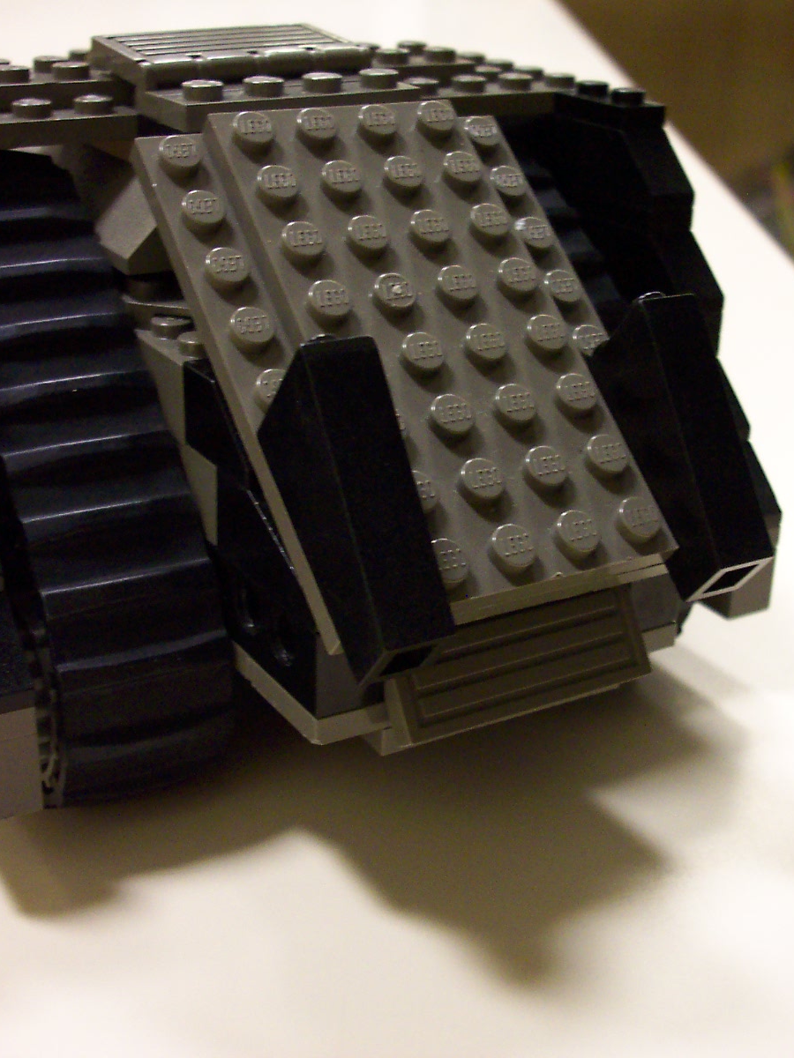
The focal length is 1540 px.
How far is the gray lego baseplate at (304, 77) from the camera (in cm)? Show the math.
Endpoints: (135, 102), (574, 83)
Real span ≈ 6.2 cm
Span in the image = sqrt((574 - 135)^2 + (102 - 83)^2) = 439 px
Depth = focal length * real span / span in the image = 1540 * 6.2 / 439 = 21.7 cm
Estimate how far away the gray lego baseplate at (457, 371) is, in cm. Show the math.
Endpoints: (307, 93), (506, 611)
Real span ≈ 6.2 cm
Span in the image = sqrt((506 - 307)^2 + (611 - 93)^2) = 555 px
Depth = focal length * real span / span in the image = 1540 * 6.2 / 555 = 17.2 cm
